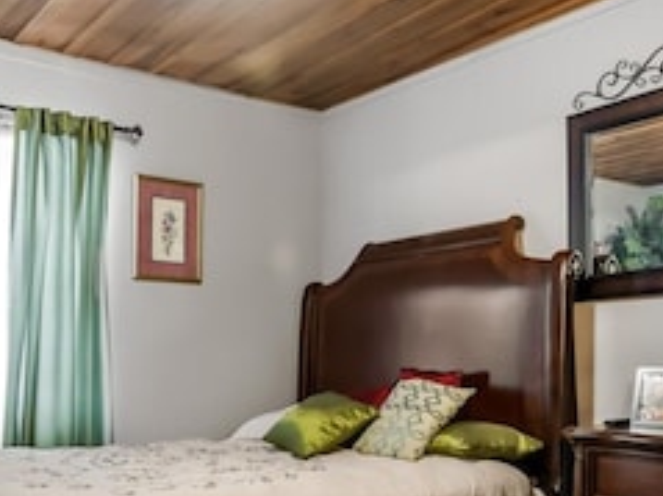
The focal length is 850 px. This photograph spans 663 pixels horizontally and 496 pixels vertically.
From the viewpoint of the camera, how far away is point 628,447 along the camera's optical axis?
108 inches

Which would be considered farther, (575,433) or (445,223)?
(445,223)

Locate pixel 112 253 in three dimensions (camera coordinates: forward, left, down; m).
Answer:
(4.10, 1.06, 0.04)

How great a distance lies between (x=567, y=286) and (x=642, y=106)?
710mm

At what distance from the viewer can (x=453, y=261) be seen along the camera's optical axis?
3907 millimetres

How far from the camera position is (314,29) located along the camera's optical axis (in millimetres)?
3753

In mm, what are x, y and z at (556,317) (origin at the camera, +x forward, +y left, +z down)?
(3378, -887, 286)

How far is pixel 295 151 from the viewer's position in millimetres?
4874

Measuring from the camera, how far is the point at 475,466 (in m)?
3.07

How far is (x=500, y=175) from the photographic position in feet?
12.6

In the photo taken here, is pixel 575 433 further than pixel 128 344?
No

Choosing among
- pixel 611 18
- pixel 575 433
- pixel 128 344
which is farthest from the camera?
pixel 128 344

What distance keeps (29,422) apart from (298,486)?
162 cm

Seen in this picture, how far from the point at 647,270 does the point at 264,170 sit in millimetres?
2229

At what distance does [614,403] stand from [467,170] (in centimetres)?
130

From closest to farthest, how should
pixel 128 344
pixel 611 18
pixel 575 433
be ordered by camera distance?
pixel 575 433 < pixel 611 18 < pixel 128 344

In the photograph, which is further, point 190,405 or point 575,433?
point 190,405

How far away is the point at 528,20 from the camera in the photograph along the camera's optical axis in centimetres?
372

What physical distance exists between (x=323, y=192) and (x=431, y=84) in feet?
3.13

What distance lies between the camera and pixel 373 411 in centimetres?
356

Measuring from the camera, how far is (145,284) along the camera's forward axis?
4198 millimetres

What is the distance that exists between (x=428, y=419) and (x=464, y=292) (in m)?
0.72

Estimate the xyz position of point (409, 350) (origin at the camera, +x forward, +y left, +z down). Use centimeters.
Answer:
(402, -37, 50)
